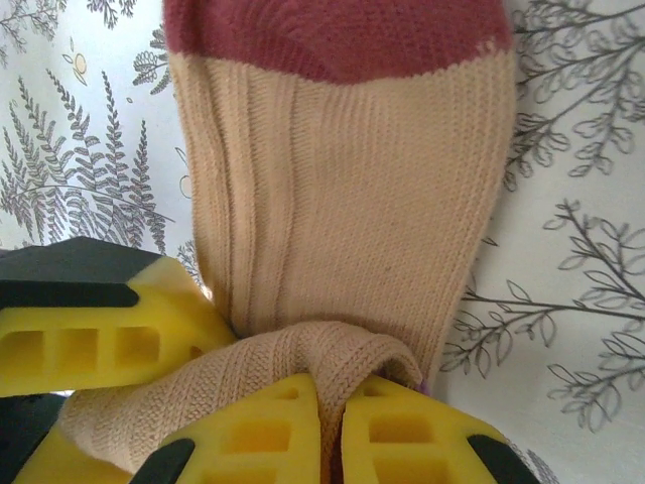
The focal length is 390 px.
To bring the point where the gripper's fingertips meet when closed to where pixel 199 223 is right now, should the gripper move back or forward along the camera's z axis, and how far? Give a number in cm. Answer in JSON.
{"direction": "forward", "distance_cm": 2.3}

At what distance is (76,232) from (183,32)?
134mm

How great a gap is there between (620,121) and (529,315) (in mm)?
40

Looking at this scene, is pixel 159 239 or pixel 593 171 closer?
pixel 593 171

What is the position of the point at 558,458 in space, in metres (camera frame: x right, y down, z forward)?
(0.052, 0.048, 0.087)

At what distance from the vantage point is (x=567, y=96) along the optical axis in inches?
2.79

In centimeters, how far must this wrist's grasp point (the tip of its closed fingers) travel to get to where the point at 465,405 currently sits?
3.4

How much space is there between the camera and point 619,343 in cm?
7.5

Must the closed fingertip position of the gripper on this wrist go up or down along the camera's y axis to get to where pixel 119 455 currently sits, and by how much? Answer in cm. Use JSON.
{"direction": "down", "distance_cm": 1.8}

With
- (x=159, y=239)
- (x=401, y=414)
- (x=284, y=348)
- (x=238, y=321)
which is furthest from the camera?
(x=159, y=239)

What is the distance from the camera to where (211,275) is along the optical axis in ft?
0.397

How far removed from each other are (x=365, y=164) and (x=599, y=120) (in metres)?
0.046

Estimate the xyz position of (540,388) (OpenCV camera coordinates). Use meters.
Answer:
(0.047, 0.032, 0.085)

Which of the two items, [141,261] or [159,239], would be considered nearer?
[141,261]

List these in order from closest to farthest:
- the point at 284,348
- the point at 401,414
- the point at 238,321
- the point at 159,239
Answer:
the point at 401,414, the point at 284,348, the point at 238,321, the point at 159,239

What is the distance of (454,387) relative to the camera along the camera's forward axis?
9.7 centimetres

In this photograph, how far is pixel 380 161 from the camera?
91 mm

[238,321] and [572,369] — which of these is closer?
[572,369]

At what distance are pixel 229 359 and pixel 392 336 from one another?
0.040 meters

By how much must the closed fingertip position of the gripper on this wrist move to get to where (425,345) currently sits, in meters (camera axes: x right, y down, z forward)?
(0.023, -0.011, 0.002)

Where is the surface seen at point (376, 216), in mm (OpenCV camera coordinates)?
(12, -6, 95)

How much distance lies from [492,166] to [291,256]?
5.5cm

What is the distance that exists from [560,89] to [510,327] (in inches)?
1.93

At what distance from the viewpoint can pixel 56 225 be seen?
0.197 metres

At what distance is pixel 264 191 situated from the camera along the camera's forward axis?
0.104 meters

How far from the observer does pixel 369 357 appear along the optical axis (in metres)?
0.083

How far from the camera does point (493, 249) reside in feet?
0.277
